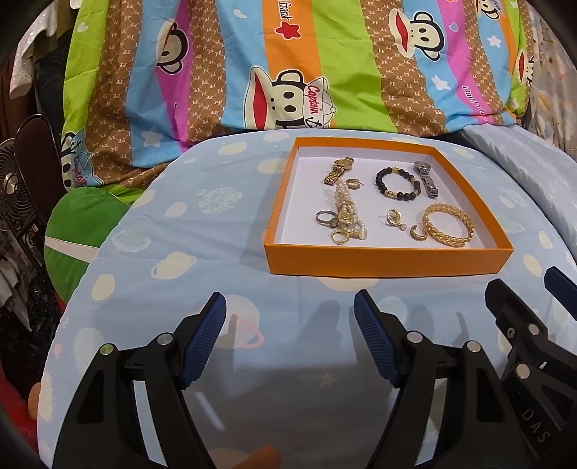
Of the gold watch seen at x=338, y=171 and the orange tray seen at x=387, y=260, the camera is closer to the orange tray.
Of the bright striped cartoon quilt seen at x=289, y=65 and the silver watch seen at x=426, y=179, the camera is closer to the silver watch.
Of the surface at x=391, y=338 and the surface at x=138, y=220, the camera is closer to the surface at x=391, y=338.
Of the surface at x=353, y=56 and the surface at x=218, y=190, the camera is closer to the surface at x=218, y=190.
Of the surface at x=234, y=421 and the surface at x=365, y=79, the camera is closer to the surface at x=234, y=421.
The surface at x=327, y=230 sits 191 mm from the camera.
